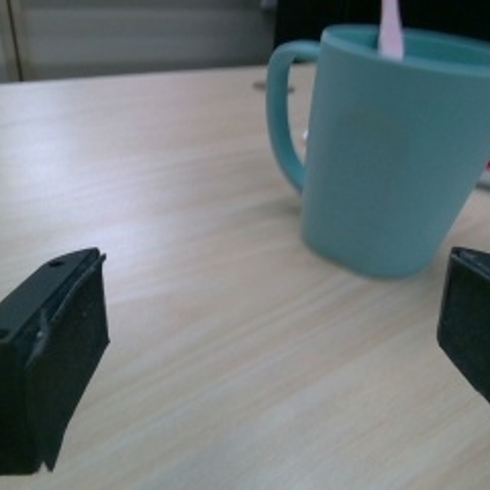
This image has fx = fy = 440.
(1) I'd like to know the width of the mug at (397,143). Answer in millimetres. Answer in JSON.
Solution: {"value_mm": 114}
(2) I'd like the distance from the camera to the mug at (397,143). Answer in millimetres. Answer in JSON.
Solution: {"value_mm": 174}
